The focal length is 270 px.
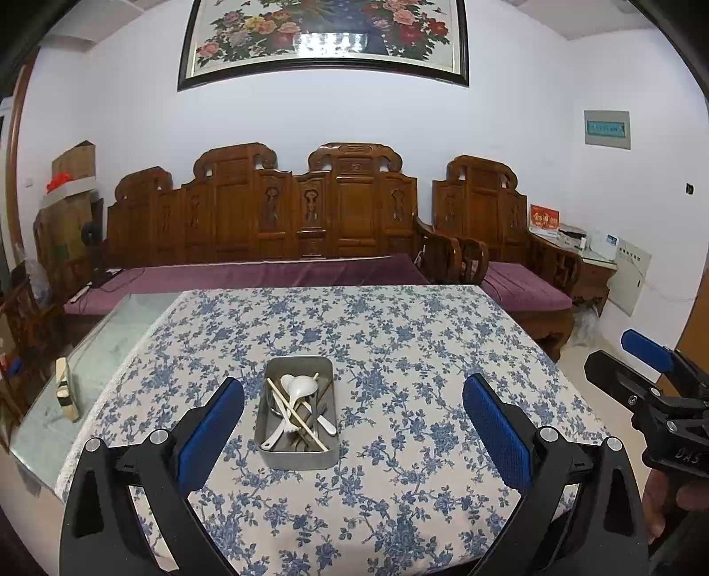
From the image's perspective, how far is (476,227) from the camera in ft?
4.996

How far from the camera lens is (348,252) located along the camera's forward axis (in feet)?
4.902

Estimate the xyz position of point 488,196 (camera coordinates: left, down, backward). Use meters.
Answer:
(-0.846, -0.656, -1.473)

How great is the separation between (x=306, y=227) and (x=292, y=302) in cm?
77.6

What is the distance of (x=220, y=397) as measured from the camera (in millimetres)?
94

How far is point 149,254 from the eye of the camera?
4.517 ft

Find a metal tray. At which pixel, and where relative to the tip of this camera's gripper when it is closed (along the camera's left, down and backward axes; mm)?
[283, 458], offset (97, 183, -193)

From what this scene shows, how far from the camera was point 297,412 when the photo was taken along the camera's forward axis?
43.9 centimetres

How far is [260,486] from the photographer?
309mm

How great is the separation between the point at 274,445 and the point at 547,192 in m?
2.140

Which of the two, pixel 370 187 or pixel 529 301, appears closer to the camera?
pixel 529 301

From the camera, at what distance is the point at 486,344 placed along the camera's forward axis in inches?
24.85

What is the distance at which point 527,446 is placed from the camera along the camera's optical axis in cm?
6.3

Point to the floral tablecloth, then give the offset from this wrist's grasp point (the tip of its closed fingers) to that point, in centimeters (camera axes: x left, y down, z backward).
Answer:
(399, 336), offset (-11.1, 5.1, -53.0)

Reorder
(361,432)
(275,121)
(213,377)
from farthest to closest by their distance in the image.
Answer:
(275,121) → (213,377) → (361,432)

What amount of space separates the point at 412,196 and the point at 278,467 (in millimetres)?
1472

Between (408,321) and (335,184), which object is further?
(335,184)

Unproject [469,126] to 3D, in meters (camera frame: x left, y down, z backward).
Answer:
(-0.711, -1.082, -1.323)

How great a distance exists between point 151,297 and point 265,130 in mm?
1102
